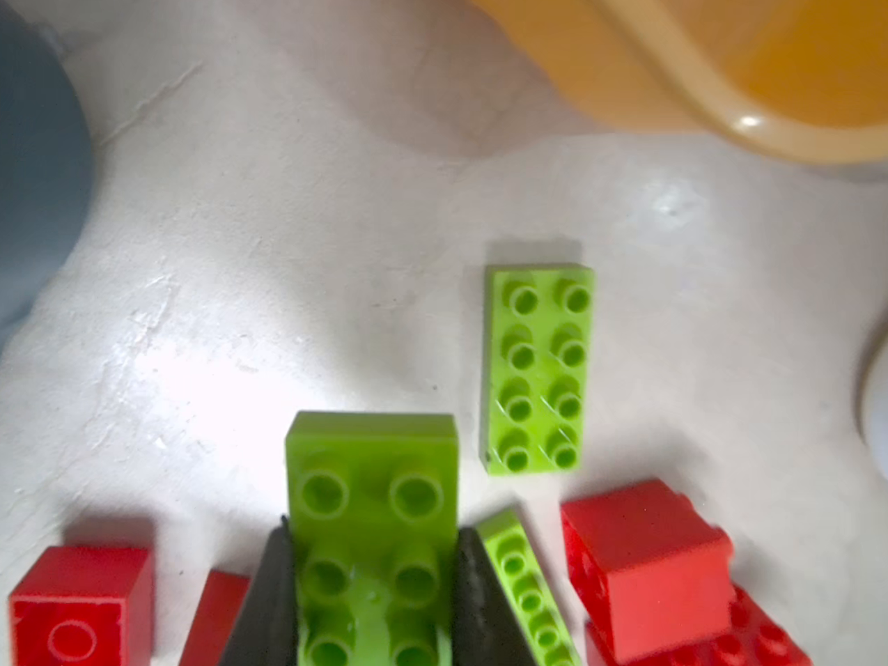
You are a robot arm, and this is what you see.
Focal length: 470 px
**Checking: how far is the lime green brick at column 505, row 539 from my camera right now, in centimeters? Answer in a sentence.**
The lime green brick at column 505, row 539 has a depth from the camera of 16.2 centimeters.

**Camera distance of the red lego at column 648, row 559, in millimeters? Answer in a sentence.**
The red lego at column 648, row 559 has a depth from the camera of 145 millimeters.

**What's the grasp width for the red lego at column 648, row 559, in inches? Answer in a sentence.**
Width-wise, the red lego at column 648, row 559 comes in at 2.0 inches.

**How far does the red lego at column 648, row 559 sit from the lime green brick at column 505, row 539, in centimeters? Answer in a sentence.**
The distance separating the lime green brick at column 505, row 539 and the red lego at column 648, row 559 is roughly 4.4 centimeters.

